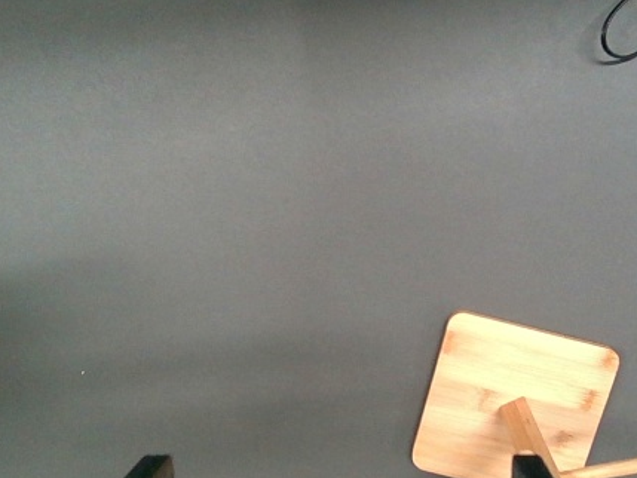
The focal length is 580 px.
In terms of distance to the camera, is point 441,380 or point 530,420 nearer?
point 530,420

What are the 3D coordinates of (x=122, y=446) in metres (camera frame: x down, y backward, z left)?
(0.213, -0.595, 0.200)

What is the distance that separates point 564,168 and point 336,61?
8.80 inches

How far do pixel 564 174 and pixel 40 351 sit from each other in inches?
21.07

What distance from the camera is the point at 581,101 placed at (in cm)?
48.7

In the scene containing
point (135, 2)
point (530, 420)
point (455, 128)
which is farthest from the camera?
point (135, 2)

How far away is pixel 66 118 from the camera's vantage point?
1.847 feet

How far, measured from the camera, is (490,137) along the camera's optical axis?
19.80 inches

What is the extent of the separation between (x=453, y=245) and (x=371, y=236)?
0.247ft

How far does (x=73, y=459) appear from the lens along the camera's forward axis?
1.986 ft

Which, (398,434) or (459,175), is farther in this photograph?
(398,434)

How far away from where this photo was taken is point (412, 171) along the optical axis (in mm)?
517

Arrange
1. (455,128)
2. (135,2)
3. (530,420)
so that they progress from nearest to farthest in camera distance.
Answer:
(530,420) < (455,128) < (135,2)

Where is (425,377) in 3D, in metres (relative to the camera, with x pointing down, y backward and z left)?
(0.133, -0.537, -0.103)

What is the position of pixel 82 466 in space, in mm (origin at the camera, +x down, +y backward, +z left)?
(238, -605, 245)

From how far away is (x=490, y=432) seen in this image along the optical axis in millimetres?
523

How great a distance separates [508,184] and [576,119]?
81 mm

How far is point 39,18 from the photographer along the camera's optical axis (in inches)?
21.89

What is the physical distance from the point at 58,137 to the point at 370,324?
1.122 ft

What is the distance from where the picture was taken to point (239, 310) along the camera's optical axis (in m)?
0.558

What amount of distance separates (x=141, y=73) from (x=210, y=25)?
0.077 m

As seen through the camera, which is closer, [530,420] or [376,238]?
[530,420]

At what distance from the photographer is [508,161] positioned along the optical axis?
50.3 centimetres
